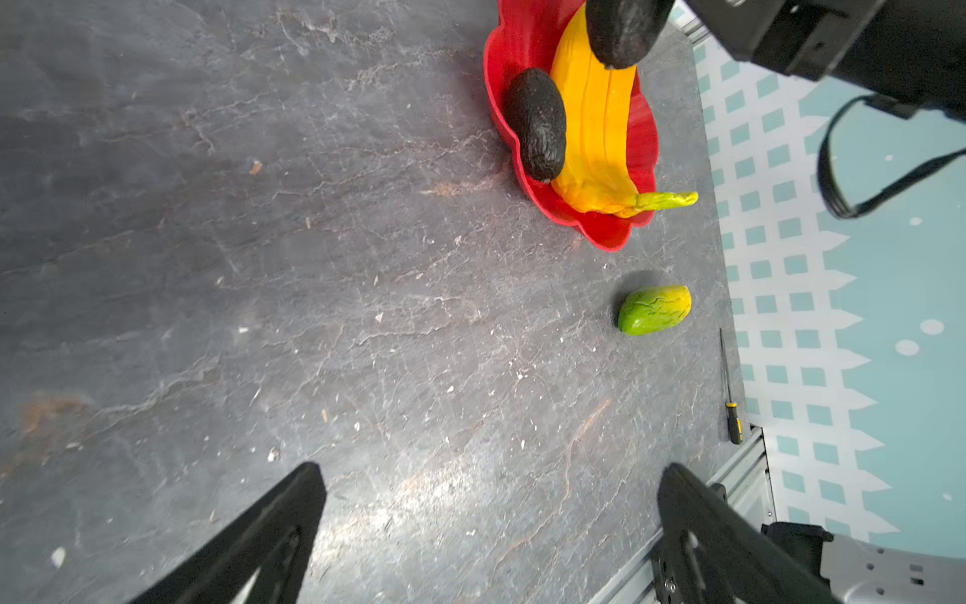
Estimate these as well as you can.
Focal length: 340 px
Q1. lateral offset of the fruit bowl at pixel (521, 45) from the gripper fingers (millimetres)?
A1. Right: 37 millimetres.

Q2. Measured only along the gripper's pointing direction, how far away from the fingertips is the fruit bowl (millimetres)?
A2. ~328 millimetres.

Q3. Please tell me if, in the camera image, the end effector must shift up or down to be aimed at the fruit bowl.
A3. Up.

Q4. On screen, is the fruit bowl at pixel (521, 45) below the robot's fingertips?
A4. No.

